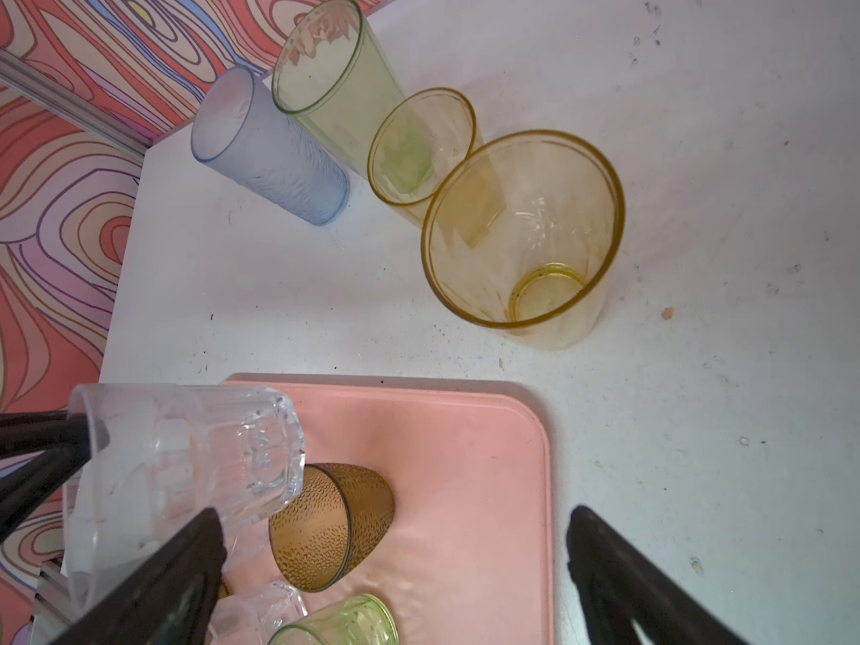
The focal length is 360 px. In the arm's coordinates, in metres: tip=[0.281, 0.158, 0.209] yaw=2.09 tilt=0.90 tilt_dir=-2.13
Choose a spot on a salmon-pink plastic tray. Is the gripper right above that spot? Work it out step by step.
Salmon-pink plastic tray: at (458, 570)
Going straight down, the gripper lands at: (527, 469)
Error right in the image ≈ -0.056 m
Error up in the image ≈ -0.066 m
Image right, in the arm's axes = (cos(yaw), sin(yaw)) = (cos(2.09), sin(2.09)) = (-0.496, 0.868)
Image up, in the arm's axes = (-sin(yaw), cos(yaw)) = (-0.868, -0.496)
Move = error right × image right + error up × image up = -0.056 × (-0.496, 0.868) + (-0.066) × (-0.868, -0.496) = (0.085, -0.016) m
Target = tip + move = (0.281, 0.158) + (0.085, -0.016) = (0.366, 0.142) m
Length of the move = √(0.085² + (-0.016)²) = 0.086 m
Lined up (within 0.02 m)? 0.086 ≥ 0.02, so no
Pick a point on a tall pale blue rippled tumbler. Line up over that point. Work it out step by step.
Tall pale blue rippled tumbler: at (246, 140)
Going straight down, the gripper lands at: (527, 469)
Error right in the image ≈ -0.162 m
Error up in the image ≈ 0.234 m
Image right, in the arm's axes = (cos(yaw), sin(yaw)) = (cos(2.09), sin(2.09)) = (-0.496, 0.868)
Image up, in the arm's axes = (-sin(yaw), cos(yaw)) = (-0.868, -0.496)
Move = error right × image right + error up × image up = -0.162 × (-0.496, 0.868) + 0.234 × (-0.868, -0.496) = (-0.123, -0.257) m
Target = tip + move = (0.281, 0.158) + (-0.123, -0.257) = (0.158, -0.099) m
Length of the move = √((-0.123)² + (-0.257)²) = 0.285 m
Lined up already (within 0.02 m)? 0.285 ≥ 0.02, so no
